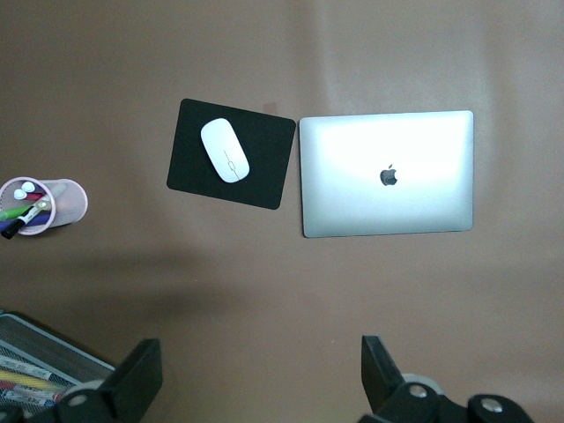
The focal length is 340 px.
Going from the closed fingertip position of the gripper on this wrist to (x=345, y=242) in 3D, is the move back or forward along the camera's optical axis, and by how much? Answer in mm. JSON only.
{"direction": "forward", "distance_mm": 456}

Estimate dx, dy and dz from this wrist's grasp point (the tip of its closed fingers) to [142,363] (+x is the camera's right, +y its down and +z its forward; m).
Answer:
(-0.044, -0.005, -0.034)

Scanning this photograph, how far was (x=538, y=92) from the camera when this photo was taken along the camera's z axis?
58.8 cm

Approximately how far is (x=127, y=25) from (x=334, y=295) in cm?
60.3

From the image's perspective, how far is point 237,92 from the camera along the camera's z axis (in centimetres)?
59.5

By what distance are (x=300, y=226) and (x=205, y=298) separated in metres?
0.220

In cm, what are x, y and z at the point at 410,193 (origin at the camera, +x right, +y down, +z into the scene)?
(22.2, -3.9, 60.2)

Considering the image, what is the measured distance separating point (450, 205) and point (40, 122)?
746mm

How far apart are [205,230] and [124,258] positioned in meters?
0.162

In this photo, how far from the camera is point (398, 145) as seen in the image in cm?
59.4

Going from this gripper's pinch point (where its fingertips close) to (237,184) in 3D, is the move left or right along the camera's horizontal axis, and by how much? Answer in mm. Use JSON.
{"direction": "left", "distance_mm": 74}

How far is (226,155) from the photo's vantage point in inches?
23.12

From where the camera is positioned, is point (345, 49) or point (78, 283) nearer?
point (345, 49)

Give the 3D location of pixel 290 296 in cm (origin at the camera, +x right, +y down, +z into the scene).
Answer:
(1.0, 15.0, 63.2)

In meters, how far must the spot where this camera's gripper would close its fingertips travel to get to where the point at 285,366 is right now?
0.532

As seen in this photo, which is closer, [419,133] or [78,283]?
[419,133]

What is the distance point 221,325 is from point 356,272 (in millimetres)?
270

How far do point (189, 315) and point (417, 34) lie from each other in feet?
2.120

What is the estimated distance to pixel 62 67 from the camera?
1.951ft

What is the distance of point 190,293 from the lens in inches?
24.97

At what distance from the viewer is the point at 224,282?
0.631m

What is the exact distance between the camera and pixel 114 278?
0.633m

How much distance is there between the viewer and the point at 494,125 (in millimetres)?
595

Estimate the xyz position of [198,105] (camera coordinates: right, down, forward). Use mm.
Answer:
(-151, -193, 598)
